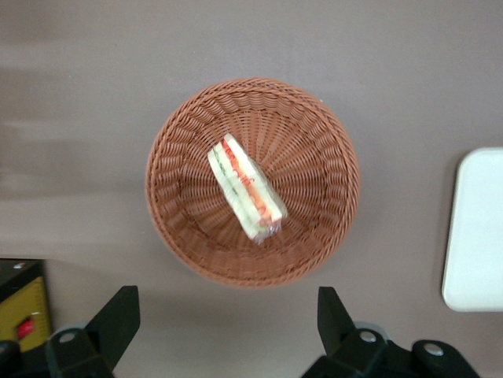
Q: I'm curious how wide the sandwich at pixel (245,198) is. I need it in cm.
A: Around 5.6 cm across.
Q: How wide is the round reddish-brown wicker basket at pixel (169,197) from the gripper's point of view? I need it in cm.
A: Probably around 28.9 cm.
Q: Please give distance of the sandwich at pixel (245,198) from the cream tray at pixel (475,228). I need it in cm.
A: Somewhere around 38.0 cm.
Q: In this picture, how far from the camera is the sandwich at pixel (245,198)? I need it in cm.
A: 36.5 cm, roughly.
